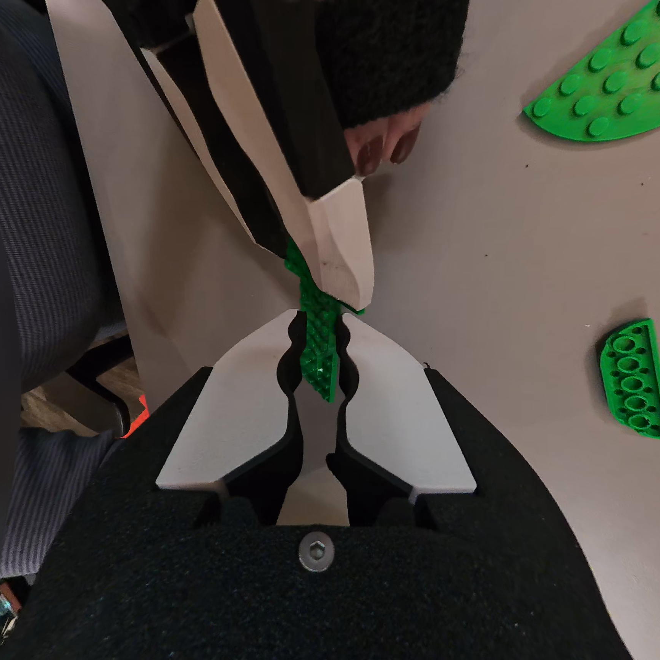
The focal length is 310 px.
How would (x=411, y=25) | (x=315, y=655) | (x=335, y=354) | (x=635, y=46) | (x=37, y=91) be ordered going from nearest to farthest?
(x=315, y=655), (x=411, y=25), (x=635, y=46), (x=335, y=354), (x=37, y=91)

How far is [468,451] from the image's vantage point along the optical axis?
0.230ft

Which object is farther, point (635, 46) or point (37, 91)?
point (37, 91)

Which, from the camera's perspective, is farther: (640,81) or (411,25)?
(640,81)

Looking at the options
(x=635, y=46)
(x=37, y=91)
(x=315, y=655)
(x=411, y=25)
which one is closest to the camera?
(x=315, y=655)

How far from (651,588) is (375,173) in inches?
8.93

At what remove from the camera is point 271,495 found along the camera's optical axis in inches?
2.87

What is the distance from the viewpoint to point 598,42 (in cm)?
10.1

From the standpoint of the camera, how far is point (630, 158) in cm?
10.5

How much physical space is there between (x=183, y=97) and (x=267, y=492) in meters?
0.12

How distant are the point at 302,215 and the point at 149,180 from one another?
0.18m

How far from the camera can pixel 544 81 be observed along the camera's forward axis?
10.8 cm

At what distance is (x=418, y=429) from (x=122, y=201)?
25.8 centimetres

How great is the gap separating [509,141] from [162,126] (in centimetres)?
18.8

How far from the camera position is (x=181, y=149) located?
185 mm

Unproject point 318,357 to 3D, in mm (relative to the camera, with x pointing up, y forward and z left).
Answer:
(-15, 164, 7)

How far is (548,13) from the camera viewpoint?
0.10m

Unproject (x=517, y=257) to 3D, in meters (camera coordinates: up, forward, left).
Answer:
(0.029, 0.127, -0.075)

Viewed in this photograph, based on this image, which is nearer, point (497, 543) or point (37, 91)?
point (497, 543)

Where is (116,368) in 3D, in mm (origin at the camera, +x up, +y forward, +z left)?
(-237, 1789, 1287)

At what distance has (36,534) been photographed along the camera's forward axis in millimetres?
207

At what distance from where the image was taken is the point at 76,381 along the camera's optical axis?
0.41 m

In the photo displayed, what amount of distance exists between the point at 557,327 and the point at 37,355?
33.0 centimetres
